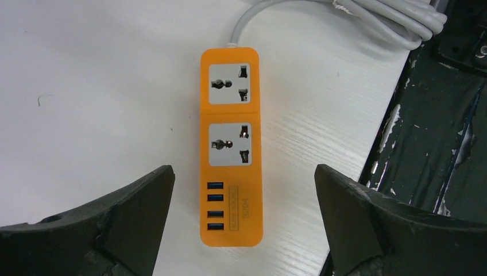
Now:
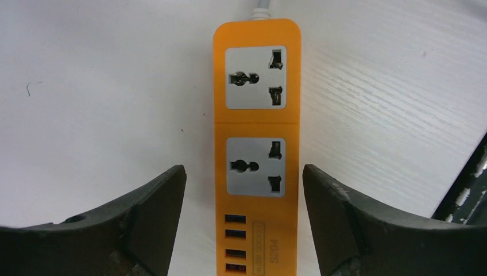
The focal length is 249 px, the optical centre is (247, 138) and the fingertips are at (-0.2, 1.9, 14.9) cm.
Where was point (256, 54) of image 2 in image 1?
[230, 68]
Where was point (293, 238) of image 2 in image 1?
[259, 196]
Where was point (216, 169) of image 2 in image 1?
[201, 147]
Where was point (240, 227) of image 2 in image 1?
[219, 192]
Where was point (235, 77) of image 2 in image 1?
[215, 83]
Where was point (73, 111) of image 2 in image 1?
[78, 117]
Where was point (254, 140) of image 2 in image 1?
[229, 125]
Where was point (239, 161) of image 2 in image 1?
[218, 141]
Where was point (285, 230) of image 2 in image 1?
[253, 191]
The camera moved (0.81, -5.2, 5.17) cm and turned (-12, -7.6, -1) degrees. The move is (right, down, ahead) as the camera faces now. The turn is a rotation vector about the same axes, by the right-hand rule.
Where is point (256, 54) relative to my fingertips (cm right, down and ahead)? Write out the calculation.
In image 1: (230, 68)
Lens distortion: small
Without the rotation = (230, 68) rotated by (12, 7.6, 1) degrees = (265, 7)
Shift in y = 7 - 54 = -47 px
Pixels from centre = 7 - 138 = -131 px
Depth = (focal length · move down - pixels from centre · move ahead) / shift = (249 · (-5.2) - (-131) · 5.17) / (-47) = (-1294.8 - (-677.27)) / (-47) = -617.53 / (-47) = 13.1 cm
Right of the camera = (x - centre x) · depth / focal length = (256 - 247) · 13.1 / 249 = 0.5 cm
Down from the camera = (y - centre y) · depth / focal length = (54 - 138) · 13.1 / 249 = -4.4 cm
From the fingertips = (right, down, depth) - fingertips = (0.5, -4.4, 13.1) - (-0.2, 1.9, 14.9) = (0.7, -6.3, -1.8) cm
Between the fingers? no
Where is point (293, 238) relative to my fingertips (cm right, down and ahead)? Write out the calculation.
In image 1: (259, 196)
Lens distortion: small
Without the rotation = (259, 196) rotated by (12, 7.6, 1) degrees = (291, 144)
Shift in y = 144 - 238 = -94 px
Pixels from centre = 144 - 138 = 6 px
Depth = (focal length · move down - pixels from centre · move ahead) / shift = (249 · (-5.2) - 6 · 5.17) / (-94) = (-1294.8 - 31.02) / (-94) = -1325.82 / (-94) = 14.1 cm
Right of the camera = (x - centre x) · depth / focal length = (293 - 247) · 14.1 / 249 = 2.6 cm
Down from the camera = (y - centre y) · depth / focal length = (238 - 138) · 14.1 / 249 = 5.7 cm
From the fingertips = (right, down, depth) - fingertips = (2.6, 5.7, 14.1) - (-0.2, 1.9, 14.9) = (2.8, 3.8, -0.8) cm
Between the fingers? maybe
